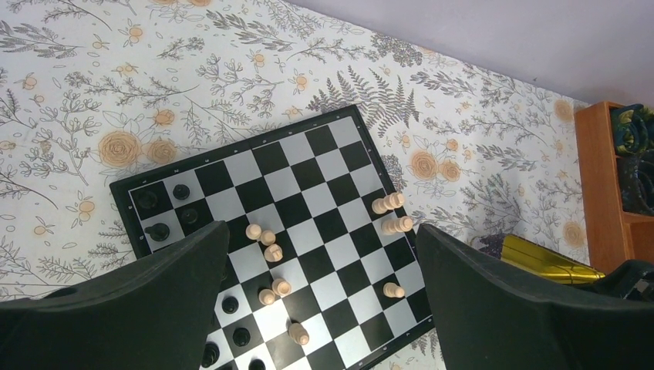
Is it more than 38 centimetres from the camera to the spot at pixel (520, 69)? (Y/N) Y.
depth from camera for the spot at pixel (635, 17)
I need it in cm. 39.4 centimetres.
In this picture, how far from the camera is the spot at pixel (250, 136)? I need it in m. 0.384 metres.
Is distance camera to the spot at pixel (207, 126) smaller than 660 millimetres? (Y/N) Y.
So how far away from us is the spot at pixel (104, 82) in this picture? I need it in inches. 13.8 inches.
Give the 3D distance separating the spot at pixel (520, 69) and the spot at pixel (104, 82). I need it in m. 0.565 metres.
